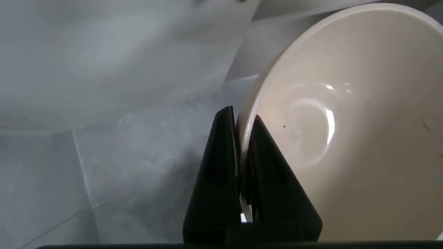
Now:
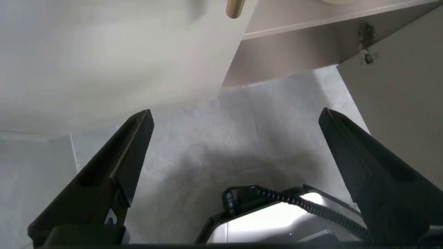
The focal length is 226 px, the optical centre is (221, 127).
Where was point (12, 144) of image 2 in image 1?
[12, 140]
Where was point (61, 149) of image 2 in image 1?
[64, 144]
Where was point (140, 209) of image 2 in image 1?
[144, 203]
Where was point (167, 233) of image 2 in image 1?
[172, 227]
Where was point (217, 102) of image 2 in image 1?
[221, 94]
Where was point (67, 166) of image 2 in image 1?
[70, 161]
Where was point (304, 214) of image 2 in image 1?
hidden
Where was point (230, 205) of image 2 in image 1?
hidden
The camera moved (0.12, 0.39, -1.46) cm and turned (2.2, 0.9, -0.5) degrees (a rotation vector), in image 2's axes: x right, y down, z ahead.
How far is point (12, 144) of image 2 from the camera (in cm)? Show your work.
Same point in image 1: (12, 140)
Lens distortion: small
Corrected for the turn = (12, 140) rotated by (-2.2, -0.9, 0.5) degrees = (5, 147)
Shift in x = 5 - 12 = -7 px, too small to triangulate
Depth by eye: about 41.5 cm
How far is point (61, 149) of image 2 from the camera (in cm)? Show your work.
Same point in image 1: (64, 144)
Lens distortion: small
Corrected for the turn = (64, 144) rotated by (-2.2, -0.9, 0.5) degrees = (58, 152)
Shift in x = 58 - 61 = -3 px, too small to triangulate
Depth by eye: about 57.4 cm
